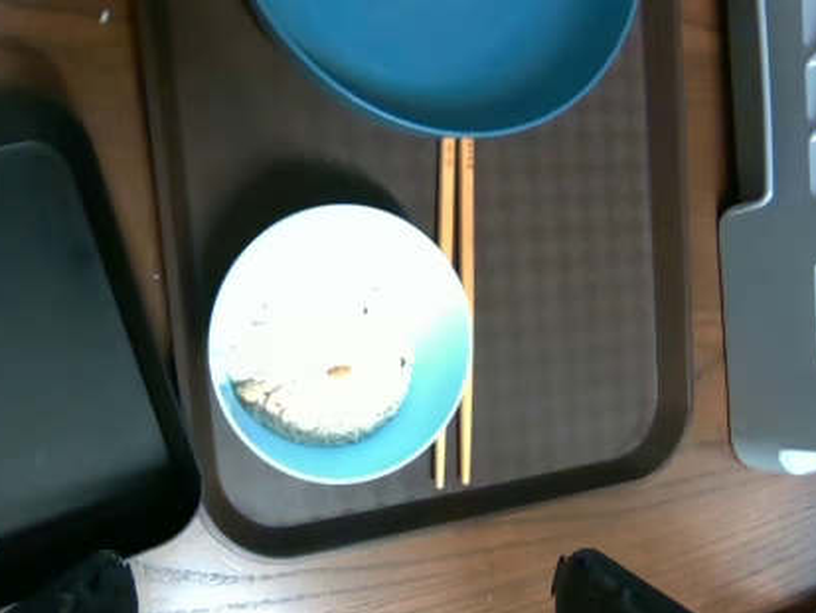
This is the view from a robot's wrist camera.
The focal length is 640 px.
to line up with the gripper, the brown tray at (267,149) should go in the frame to the right.
Toward the brown tray at (267,149), the light-blue bowl at (338,248) must move in the image in this vertical direction: up.
